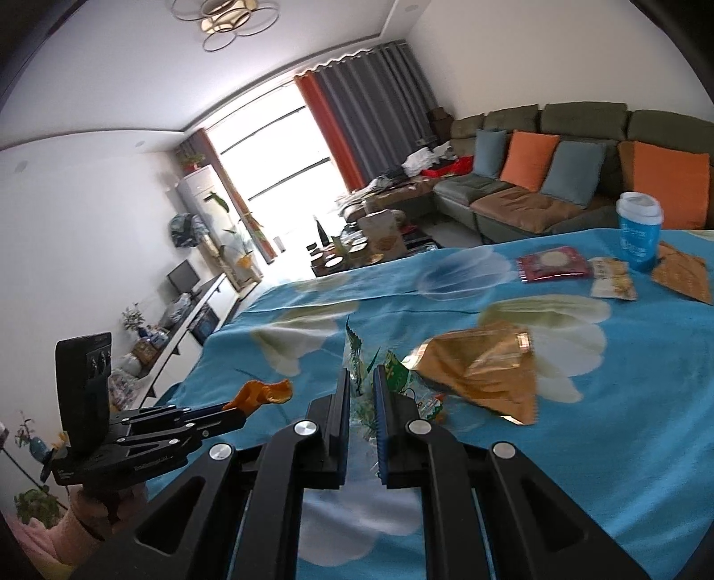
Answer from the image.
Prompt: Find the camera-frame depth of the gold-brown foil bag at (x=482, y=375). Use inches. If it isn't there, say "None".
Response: 7 inches.

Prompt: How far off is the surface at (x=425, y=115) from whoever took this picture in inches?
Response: 121 inches.

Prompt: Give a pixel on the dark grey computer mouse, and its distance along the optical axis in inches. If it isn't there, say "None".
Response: None

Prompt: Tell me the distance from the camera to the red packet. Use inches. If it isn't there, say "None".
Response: 10 inches.

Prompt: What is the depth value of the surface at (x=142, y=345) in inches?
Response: 66 inches.

